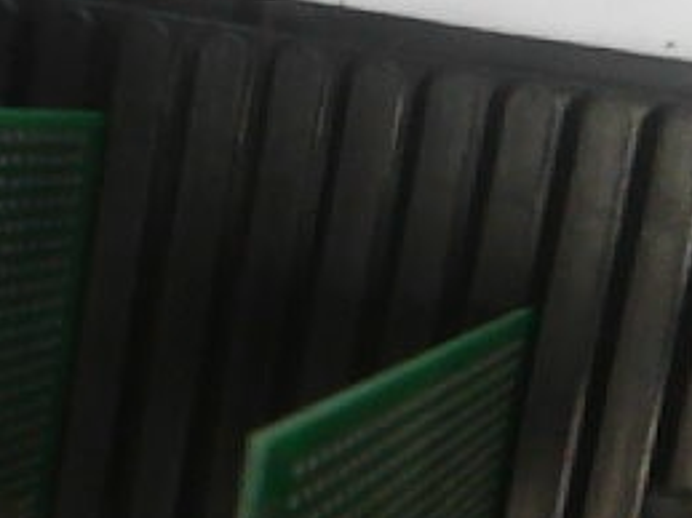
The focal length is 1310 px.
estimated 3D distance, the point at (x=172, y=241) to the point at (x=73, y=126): 2 centimetres
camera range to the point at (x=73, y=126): 16 centimetres
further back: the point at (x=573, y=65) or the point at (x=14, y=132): the point at (x=573, y=65)
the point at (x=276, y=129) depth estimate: 16 centimetres
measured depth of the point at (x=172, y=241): 16 centimetres
